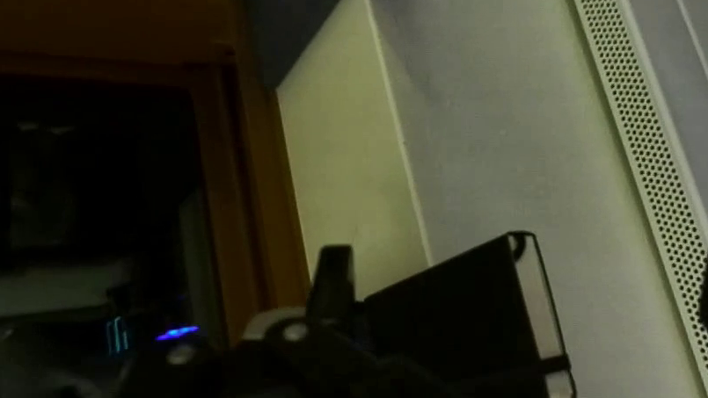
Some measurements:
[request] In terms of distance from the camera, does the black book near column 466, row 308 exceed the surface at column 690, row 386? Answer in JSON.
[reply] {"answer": false}
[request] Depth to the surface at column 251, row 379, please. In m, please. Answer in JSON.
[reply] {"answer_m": 0.113}
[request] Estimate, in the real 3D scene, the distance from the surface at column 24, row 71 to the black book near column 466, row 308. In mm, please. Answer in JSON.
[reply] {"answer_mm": 378}
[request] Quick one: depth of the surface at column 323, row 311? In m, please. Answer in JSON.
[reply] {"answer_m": 0.126}
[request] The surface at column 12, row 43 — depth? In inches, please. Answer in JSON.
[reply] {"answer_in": 18.3}
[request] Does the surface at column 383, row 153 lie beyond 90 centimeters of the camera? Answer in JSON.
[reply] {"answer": false}
